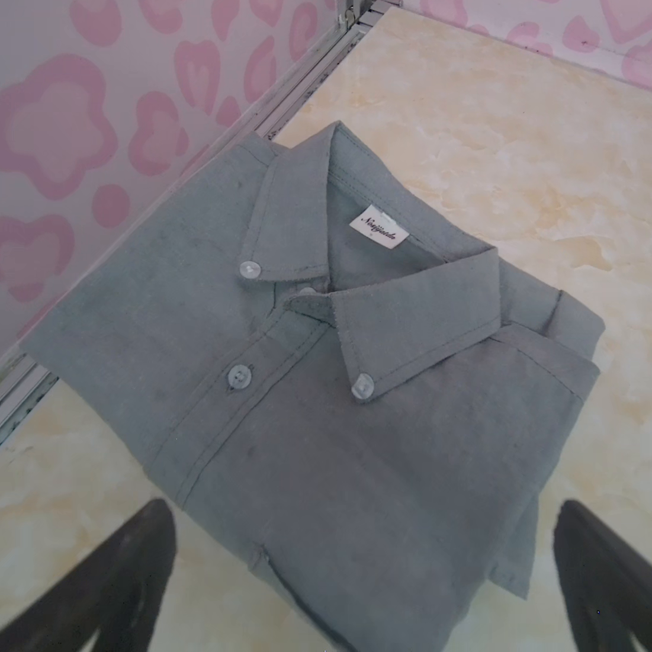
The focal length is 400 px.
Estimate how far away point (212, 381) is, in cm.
21.7
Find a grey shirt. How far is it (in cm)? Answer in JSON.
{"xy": [298, 371], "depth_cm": 22.2}
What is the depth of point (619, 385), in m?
0.25
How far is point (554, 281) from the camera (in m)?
0.28
